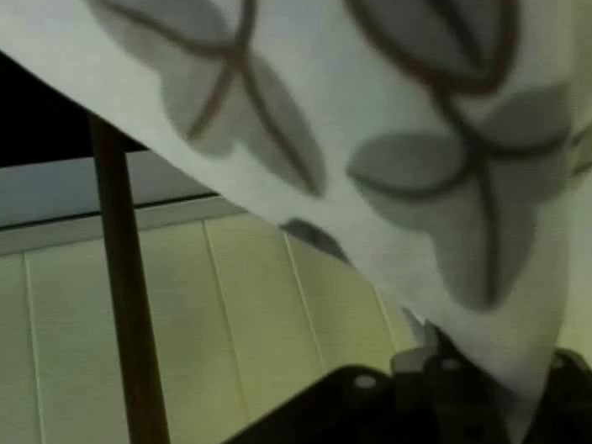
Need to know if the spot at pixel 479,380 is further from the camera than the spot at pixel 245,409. No
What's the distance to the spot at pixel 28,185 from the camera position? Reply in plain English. Close to 64.5cm.
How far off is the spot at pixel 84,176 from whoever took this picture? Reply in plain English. The camera is 66.2cm from the spot at pixel 84,176.
